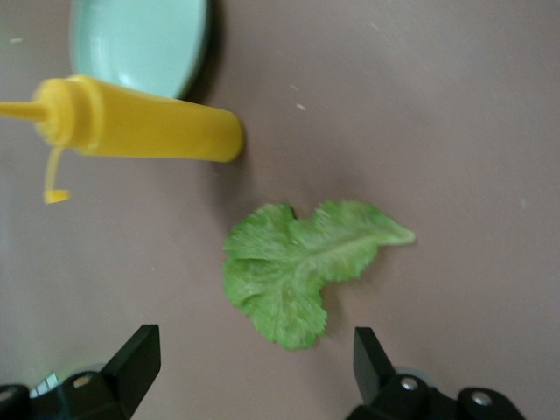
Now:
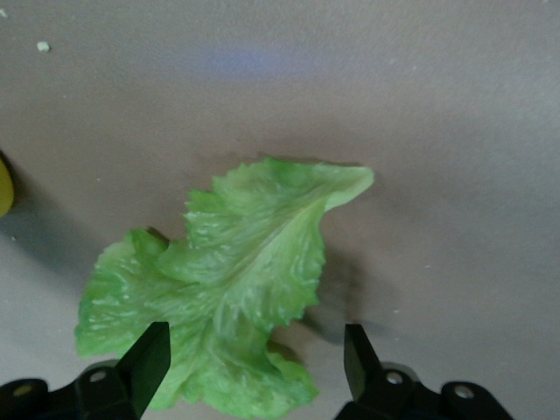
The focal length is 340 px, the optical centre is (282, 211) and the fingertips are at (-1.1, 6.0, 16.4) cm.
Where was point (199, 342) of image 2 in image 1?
[277, 277]
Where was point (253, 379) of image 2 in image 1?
[294, 311]
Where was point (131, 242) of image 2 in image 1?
[280, 207]
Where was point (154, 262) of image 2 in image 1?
[287, 222]
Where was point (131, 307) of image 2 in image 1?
[262, 237]
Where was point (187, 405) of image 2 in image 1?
[238, 315]
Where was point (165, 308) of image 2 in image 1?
[276, 248]
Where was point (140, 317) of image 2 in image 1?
[263, 244]
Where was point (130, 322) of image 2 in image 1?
[257, 244]
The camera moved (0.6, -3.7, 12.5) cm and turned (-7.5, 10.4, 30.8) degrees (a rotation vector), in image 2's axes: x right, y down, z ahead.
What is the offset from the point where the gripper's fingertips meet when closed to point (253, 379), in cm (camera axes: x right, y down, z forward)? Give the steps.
Match in image 1: (294, 311)
Lens distortion: small
With the camera's turn undone = (294, 311) rotated by (7.5, -10.4, -30.8) degrees = (272, 262)
Disparity in y = 262 - 379 = -117 px
Pixels from centre = 262 - 211 = 51 px
Depth = (focal length · move down - pixels from centre · move ahead) / disparity = (340 · (-3.7) - 51 · 12.5) / (-117) = (-1258 - 637.5) / (-117) = -1895.5 / (-117) = 16.2 cm
Right of the camera = (x - centre x) · depth / focal length = (253 - 282) · 16.2 / 340 = -1.4 cm
Down from the camera = (y - centre y) · depth / focal length = (379 - 211) · 16.2 / 340 = 8.0 cm
Offset = (right, down, depth) - fingertips = (-1.4, 8.0, 16.2) - (-1.1, 6.0, 16.4) = (-0.3, 2.0, -0.2) cm
Is that point where the fingertips would close? no
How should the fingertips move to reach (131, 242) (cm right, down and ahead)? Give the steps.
Match in image 1: (280, 207)
Lens distortion: small
With the camera's turn undone = (280, 207) rotated by (7.5, -10.4, -30.8) degrees = (206, 182)
Disparity in x = 206 - 131 = 75 px
Pixels from centre = 206 - 282 = -76 px
Depth = (focal length · move right - pixels from centre · move ahead) / disparity = (340 · 0.6 - (-76) · 12.5) / 75 = (204 - (-950)) / 75 = 1154 / 75 = 15.4 cm
Right of the camera = (x - centre x) · depth / focal length = (131 - 282) · 15.4 / 340 = -6.8 cm
Down from the camera = (y - centre y) · depth / focal length = (242 - 211) · 15.4 / 340 = 1.4 cm
Offset = (right, down, depth) - fingertips = (-6.8, 1.4, 15.4) - (-1.1, 6.0, 16.4) = (-5.7, -4.6, -1.0) cm
Is that point where the fingertips would close? no
